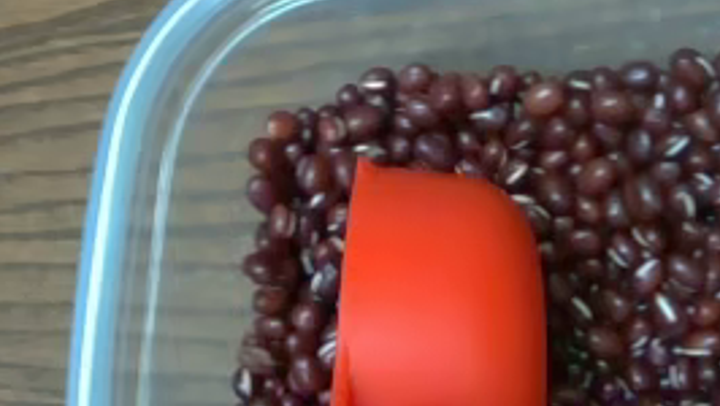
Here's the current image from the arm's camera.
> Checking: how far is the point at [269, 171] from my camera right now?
16.9 cm
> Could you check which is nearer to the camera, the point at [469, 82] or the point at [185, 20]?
the point at [185, 20]
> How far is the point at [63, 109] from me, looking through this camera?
24.5 cm
